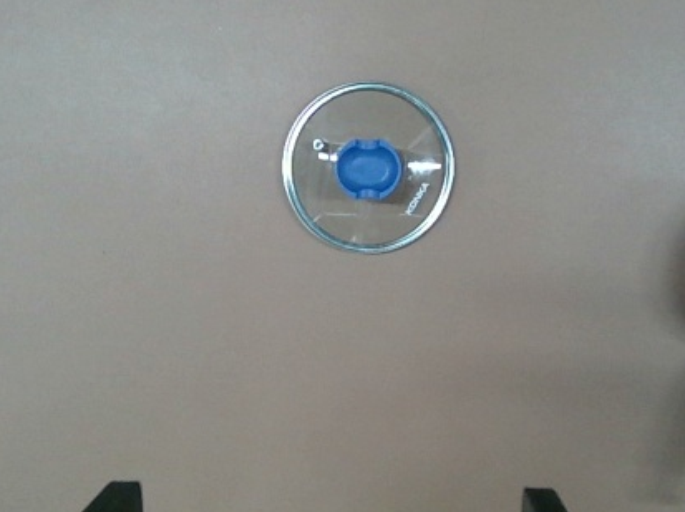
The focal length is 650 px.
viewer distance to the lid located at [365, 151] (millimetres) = 595
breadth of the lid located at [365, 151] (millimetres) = 173
